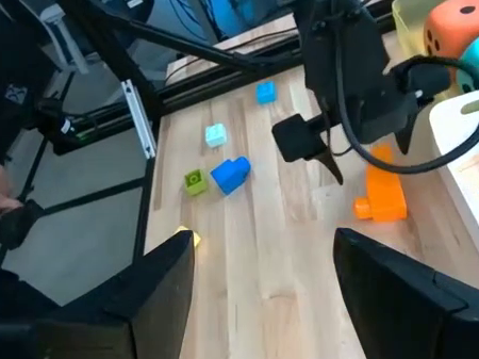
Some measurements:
Question: If someone named the wrong side of the orange building block near (381,207) for the blue block near (230,174) from the camera's view, which side would the error say: right or left?
A: right
B: left
Answer: A

Question: To shift the view from the orange building block near (381,207) toward the blue block near (230,174), should the camera pan left or right?
A: right
B: left
Answer: B

